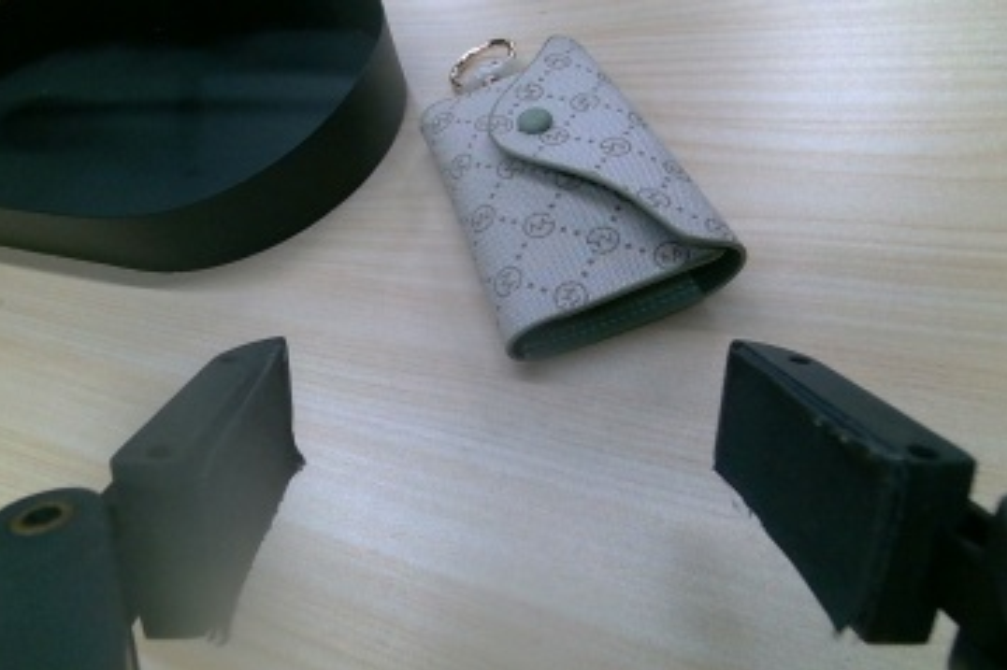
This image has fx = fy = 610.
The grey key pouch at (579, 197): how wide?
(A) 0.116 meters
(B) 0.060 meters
B
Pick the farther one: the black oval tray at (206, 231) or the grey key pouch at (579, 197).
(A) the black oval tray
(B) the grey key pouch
A
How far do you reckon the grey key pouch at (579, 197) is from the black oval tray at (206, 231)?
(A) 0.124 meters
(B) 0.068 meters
A
